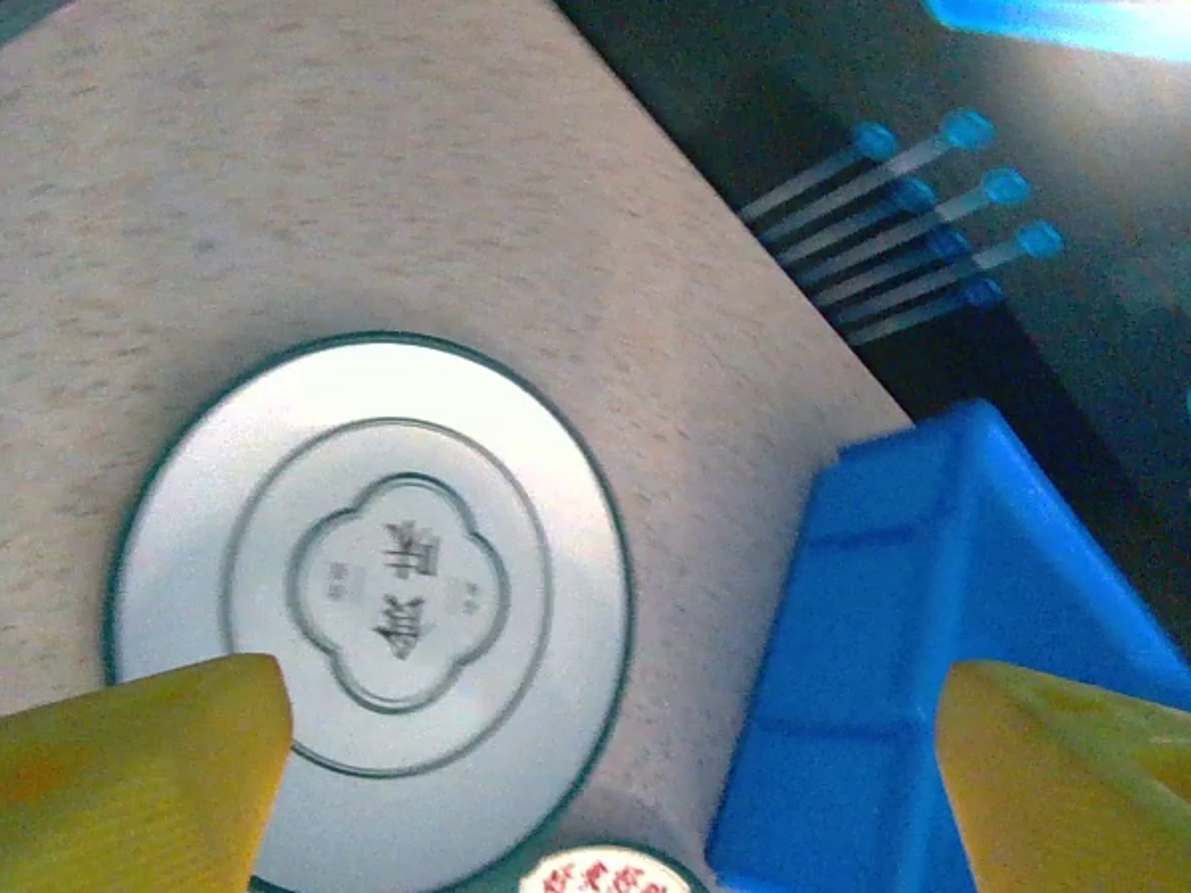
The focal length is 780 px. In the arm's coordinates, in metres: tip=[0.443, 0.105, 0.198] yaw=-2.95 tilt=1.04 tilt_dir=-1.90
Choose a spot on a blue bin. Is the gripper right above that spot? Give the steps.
Blue bin: pixel (941, 554)
Spot straight below the gripper: (217, 703)
Error right in the picture ≈ 0.241 m
Error up in the picture ≈ 0.060 m
Picture right, in the arm's axes = (cos(yaw), sin(yaw)) = (cos(-2.95), sin(-2.95)) = (-0.982, -0.190)
Picture up, in the arm's axes = (-sin(yaw), cos(yaw)) = (0.190, -0.982)
Move = error right × picture right + error up × picture up = 0.241 × (-0.982, -0.190) + 0.060 × (0.190, -0.982) = (-0.225, -0.105) m
Goal = tip + move = (0.443, 0.105) + (-0.225, -0.105) = (0.218, 0.000) m
Distance to move = √((-0.225)² + (-0.105)²) = 0.248 m
Lined up (within 0.02 m)? 0.248 ≥ 0.02, so no
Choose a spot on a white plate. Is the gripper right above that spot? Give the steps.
White plate: pixel (382, 516)
Spot straight below the gripper: (217, 703)
Error right in the picture ≈ 0.043 m
Error up in the picture ≈ 0.062 m
Picture right, in the arm's axes = (cos(yaw), sin(yaw)) = (cos(-2.95), sin(-2.95)) = (-0.982, -0.190)
Picture up, in the arm's axes = (-sin(yaw), cos(yaw)) = (0.190, -0.982)
Move = error right × picture right + error up × picture up = 0.043 × (-0.982, -0.190) + 0.062 × (0.190, -0.982) = (-0.030, -0.069) m
Goal = tip + move = (0.443, 0.105) + (-0.030, -0.069) = (0.413, 0.036) m
Distance to move = √((-0.030)² + (-0.069)²) = 0.075 m
Lined up (within 0.02 m)? 0.075 ≥ 0.02, so no
